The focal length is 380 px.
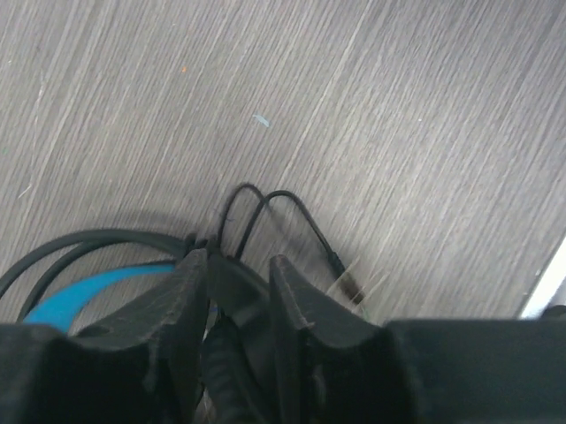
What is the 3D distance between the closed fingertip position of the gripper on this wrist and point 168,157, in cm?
10.1

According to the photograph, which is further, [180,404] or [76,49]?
[76,49]

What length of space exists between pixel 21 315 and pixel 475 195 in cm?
28.0

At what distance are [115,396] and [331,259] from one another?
0.604 ft

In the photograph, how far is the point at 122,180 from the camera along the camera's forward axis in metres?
0.22

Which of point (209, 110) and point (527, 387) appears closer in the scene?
point (527, 387)

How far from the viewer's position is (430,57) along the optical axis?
0.725ft

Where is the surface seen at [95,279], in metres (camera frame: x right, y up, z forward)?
(-0.114, -0.041, 0.222)

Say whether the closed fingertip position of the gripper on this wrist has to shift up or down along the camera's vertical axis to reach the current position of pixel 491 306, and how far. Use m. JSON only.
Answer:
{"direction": "down", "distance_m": 0.035}

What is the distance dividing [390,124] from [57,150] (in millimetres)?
196

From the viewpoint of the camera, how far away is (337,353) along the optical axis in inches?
1.80

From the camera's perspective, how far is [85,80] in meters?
0.21

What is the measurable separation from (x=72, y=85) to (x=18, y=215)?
86mm

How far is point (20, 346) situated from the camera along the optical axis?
31 mm

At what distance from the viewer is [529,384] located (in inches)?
1.31

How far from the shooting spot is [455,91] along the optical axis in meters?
0.22

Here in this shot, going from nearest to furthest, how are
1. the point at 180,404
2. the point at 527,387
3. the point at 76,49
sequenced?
the point at 527,387
the point at 180,404
the point at 76,49

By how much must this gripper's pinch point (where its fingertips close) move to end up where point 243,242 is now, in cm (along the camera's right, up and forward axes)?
(-0.5, 0.2, 7.5)

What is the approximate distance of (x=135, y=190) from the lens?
0.721 ft

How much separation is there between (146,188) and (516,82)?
0.22 m

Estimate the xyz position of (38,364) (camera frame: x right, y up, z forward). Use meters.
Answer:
(-0.021, -0.013, 0.031)

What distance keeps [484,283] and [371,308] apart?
65mm

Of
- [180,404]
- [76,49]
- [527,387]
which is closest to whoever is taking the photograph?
[527,387]

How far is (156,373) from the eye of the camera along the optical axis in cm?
5.7

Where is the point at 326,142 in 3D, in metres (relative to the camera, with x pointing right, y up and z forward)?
(0.024, 0.039, 0.222)

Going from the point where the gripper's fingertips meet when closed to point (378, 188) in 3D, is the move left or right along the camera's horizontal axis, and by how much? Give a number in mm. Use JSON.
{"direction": "right", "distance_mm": 72}
